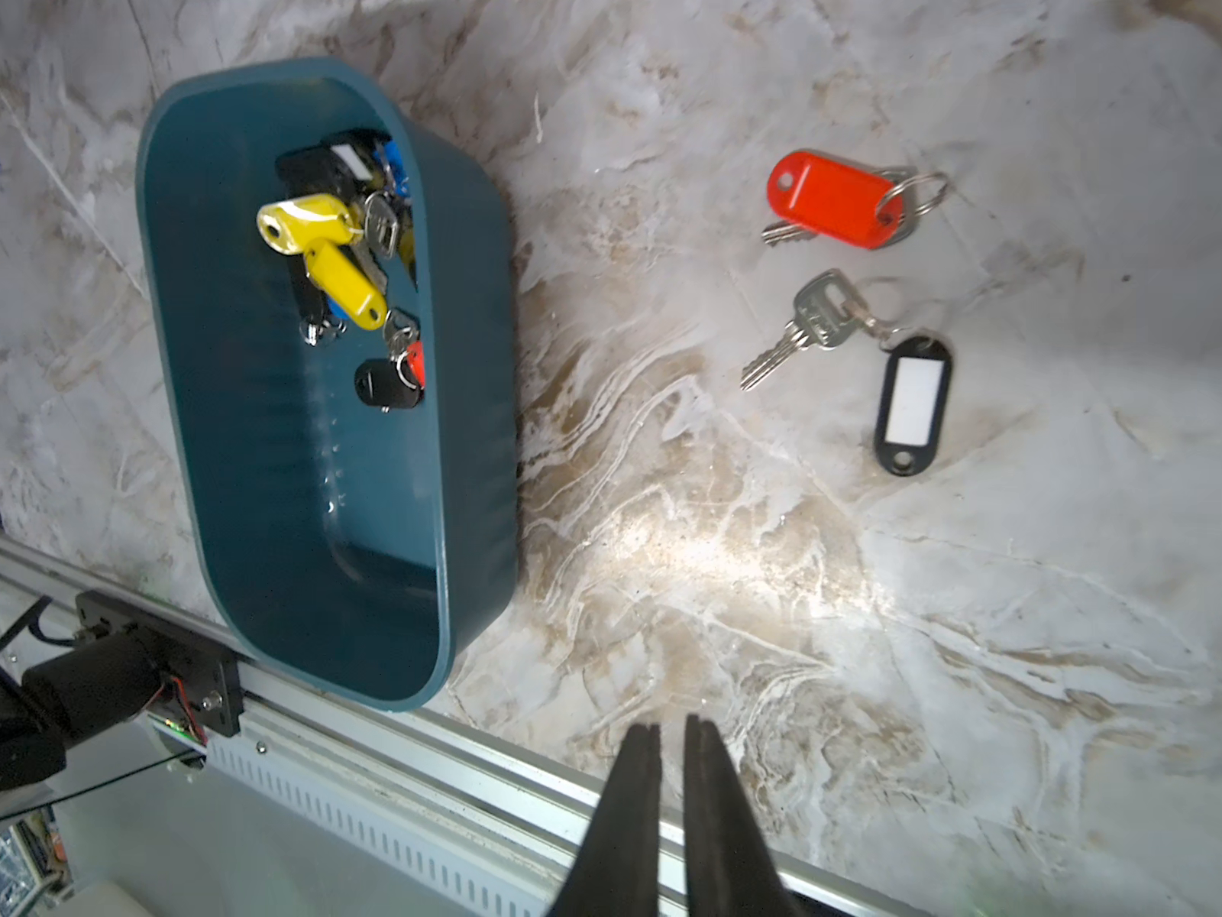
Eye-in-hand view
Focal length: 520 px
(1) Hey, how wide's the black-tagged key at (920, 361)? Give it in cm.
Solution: approx. 2.2 cm
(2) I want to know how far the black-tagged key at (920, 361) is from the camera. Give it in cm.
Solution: approx. 18.4 cm
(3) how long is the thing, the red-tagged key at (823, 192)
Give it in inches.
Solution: approx. 1.9 in
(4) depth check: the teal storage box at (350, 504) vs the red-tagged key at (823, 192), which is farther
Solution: the teal storage box
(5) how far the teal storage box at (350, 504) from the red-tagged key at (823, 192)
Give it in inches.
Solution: approx. 11.7 in
